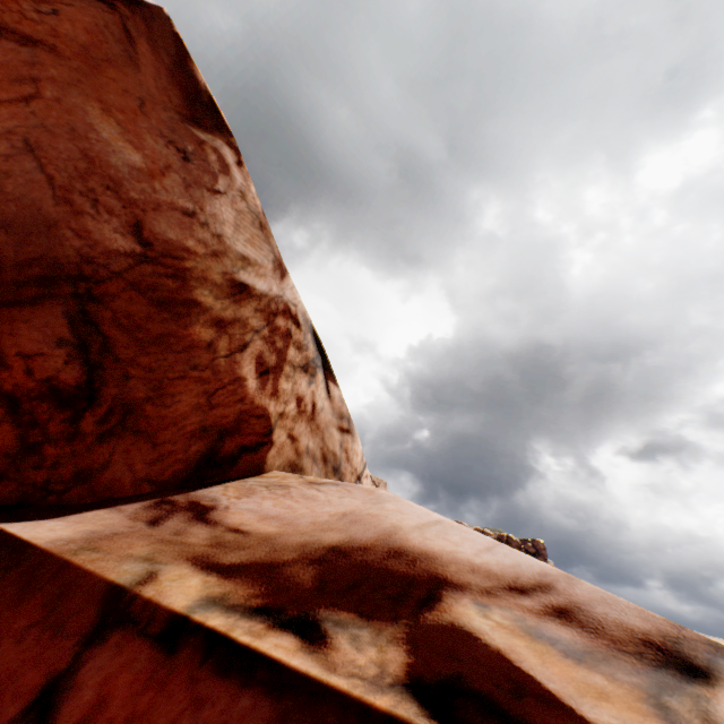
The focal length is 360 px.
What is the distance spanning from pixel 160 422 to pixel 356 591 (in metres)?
4.20

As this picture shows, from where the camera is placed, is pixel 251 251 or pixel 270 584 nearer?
pixel 270 584

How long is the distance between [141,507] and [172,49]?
868 centimetres

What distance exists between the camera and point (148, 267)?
5.42 m

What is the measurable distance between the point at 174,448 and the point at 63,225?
3501mm

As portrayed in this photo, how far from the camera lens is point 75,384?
5008mm

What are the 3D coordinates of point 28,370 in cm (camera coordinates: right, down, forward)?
(-432, 11, 470)

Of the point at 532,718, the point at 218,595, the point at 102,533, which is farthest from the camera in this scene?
the point at 102,533

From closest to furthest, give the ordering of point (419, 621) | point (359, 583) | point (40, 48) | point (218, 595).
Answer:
point (419, 621) → point (218, 595) → point (359, 583) → point (40, 48)

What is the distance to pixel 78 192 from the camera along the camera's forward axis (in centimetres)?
510

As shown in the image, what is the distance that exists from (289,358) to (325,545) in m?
4.44

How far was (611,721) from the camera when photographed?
1945 millimetres

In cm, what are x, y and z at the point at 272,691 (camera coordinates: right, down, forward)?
(-54, 199, 219)

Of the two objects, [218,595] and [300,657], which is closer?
[300,657]

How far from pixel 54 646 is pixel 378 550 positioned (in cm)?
278

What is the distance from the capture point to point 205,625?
262 centimetres

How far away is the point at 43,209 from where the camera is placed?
15.7 feet

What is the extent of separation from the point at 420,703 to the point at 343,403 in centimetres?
746

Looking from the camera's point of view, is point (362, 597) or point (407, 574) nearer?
point (362, 597)

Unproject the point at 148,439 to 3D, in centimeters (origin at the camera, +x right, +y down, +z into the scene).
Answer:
(-330, 120, 560)

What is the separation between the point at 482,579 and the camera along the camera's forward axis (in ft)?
10.9

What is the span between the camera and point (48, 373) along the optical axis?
4.80 m

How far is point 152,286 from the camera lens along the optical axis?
5441 mm
